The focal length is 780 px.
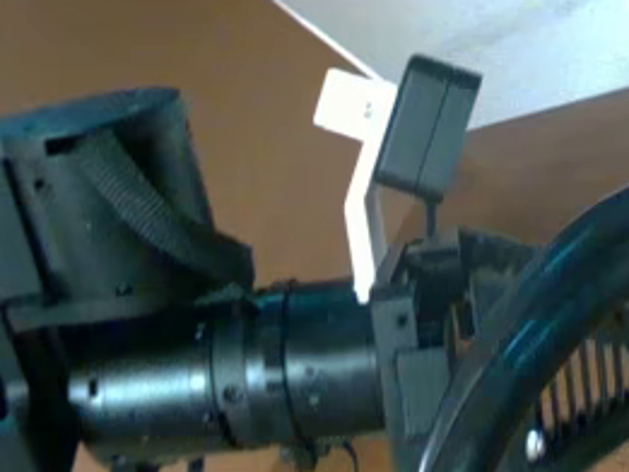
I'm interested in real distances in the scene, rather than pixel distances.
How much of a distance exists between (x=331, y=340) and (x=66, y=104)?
0.115m

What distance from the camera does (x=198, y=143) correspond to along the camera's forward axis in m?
0.999

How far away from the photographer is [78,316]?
246mm

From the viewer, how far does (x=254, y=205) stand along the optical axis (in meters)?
1.027

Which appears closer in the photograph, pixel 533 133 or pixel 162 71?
pixel 533 133

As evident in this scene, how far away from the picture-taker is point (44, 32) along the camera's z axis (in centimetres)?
93.1

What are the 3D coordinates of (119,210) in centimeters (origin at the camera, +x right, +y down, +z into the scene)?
(-5.4, -0.7, 23.2)

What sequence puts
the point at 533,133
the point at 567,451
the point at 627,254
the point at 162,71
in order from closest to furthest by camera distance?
the point at 627,254
the point at 567,451
the point at 533,133
the point at 162,71

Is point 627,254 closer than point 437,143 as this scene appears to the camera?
Yes

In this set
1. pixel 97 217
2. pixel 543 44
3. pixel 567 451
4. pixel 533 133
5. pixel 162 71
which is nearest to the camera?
pixel 567 451

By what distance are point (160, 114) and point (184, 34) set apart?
795mm

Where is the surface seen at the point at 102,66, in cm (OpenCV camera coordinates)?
(-23.9, -19.6, 95.6)

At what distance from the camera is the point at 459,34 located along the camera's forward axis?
89.3 centimetres

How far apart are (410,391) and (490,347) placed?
143 millimetres

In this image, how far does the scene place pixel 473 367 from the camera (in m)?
0.079

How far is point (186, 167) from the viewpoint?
24.6 centimetres

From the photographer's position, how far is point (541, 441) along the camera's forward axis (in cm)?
20.2

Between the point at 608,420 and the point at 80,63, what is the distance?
0.855 meters

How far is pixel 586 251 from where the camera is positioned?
0.262ft

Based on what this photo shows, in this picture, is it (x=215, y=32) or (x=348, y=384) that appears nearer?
(x=348, y=384)

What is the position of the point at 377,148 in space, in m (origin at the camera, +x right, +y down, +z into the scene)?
(0.020, -0.027, 0.239)

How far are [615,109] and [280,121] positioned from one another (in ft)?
1.437

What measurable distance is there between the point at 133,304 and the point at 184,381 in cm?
2.9
